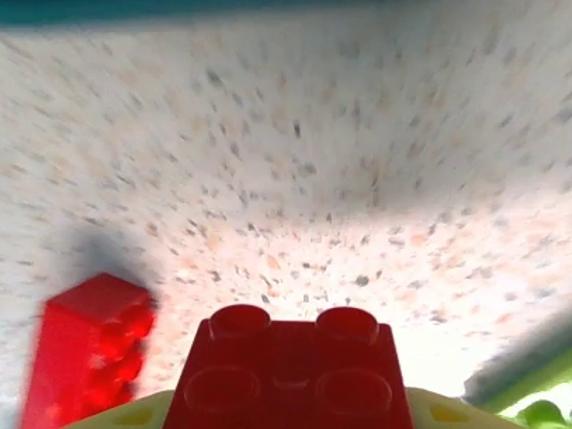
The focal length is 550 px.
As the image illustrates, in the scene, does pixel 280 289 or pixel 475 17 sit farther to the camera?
pixel 280 289

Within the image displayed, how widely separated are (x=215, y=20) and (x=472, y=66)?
0.241ft

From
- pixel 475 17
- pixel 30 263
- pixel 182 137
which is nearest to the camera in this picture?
pixel 475 17

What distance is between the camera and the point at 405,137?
153mm

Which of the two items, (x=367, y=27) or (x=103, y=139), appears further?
(x=103, y=139)

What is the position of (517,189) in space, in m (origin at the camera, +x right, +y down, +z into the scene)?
(0.063, -0.007, 0.149)

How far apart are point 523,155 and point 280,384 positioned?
107 mm

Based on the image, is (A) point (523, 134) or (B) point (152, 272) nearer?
(A) point (523, 134)

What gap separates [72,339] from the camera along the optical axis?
154mm

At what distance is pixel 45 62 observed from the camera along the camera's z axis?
6.90 inches

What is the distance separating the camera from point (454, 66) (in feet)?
0.482

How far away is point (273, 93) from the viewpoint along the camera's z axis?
0.524ft

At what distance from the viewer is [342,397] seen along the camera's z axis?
0.213 feet

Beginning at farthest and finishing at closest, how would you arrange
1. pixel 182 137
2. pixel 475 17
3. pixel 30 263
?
pixel 30 263, pixel 182 137, pixel 475 17

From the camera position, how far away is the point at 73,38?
0.171 meters

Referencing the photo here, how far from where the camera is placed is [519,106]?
145 millimetres

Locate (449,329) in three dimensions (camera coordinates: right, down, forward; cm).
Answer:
(4.7, 3.3, 16.0)

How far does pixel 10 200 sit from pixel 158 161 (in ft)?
0.190

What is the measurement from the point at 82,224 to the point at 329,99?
0.091 metres

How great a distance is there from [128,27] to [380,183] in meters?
0.089

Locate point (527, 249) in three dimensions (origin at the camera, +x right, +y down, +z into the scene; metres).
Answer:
(0.066, 0.010, 0.151)

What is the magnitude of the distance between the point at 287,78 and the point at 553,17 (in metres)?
0.071

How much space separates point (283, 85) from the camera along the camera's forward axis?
159mm
